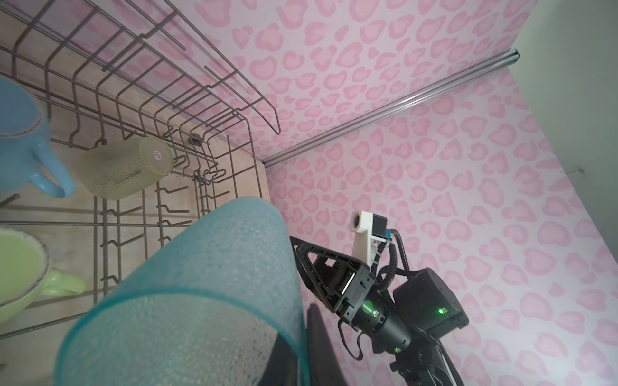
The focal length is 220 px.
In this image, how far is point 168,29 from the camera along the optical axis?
418 millimetres

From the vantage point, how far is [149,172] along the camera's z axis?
304 millimetres

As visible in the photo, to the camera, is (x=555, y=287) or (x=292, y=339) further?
(x=555, y=287)

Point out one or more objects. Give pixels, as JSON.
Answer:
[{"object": "teal cup", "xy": [200, 284]}]

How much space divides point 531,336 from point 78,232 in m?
1.069

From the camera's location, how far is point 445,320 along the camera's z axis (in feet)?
0.900

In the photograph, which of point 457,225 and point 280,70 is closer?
point 280,70

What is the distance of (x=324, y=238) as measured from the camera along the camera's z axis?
0.864 metres

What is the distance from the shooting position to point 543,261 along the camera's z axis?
0.624 m

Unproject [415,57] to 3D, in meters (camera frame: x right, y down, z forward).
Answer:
(0.345, -0.379, 0.645)

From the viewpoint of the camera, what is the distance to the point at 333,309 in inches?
9.70

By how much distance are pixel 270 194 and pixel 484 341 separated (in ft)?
2.851

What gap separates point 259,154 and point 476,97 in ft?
2.697

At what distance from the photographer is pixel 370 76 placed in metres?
0.673

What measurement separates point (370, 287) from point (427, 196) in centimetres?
60.9

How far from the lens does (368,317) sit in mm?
290

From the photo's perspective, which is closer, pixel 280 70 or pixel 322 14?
pixel 322 14

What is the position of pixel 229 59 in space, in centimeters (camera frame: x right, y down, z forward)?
(-16.7, -29.5, 50.7)
